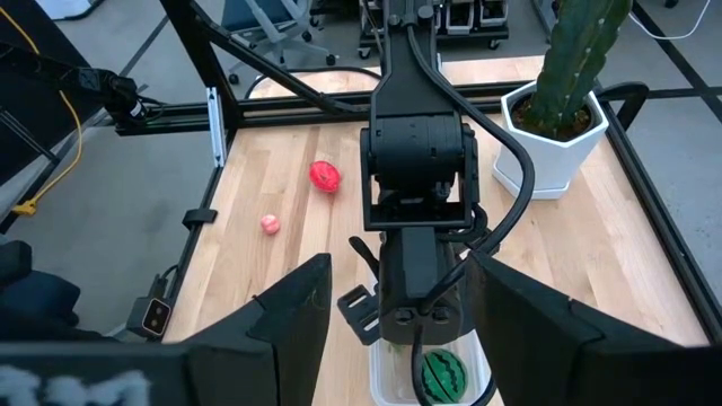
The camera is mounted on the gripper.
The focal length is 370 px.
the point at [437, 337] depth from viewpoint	257 mm
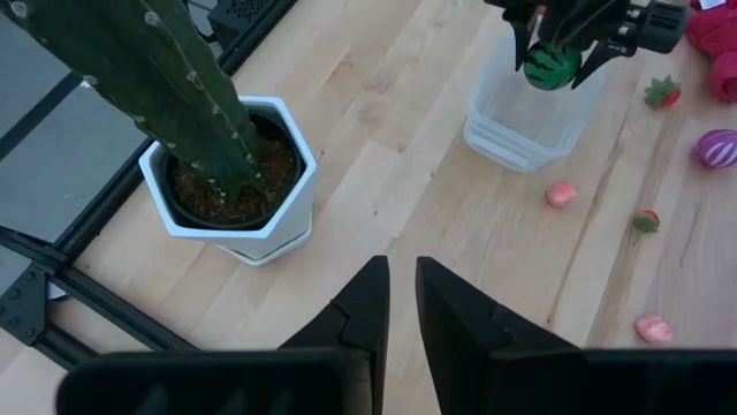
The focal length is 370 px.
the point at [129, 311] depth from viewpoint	385 mm
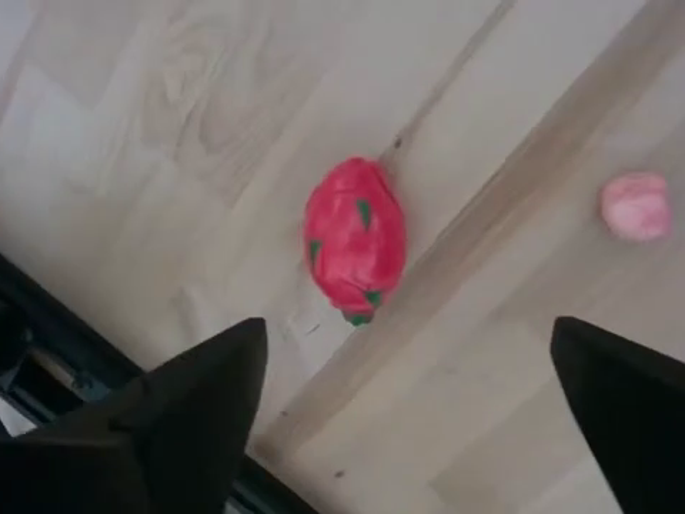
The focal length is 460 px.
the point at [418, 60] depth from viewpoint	210 mm
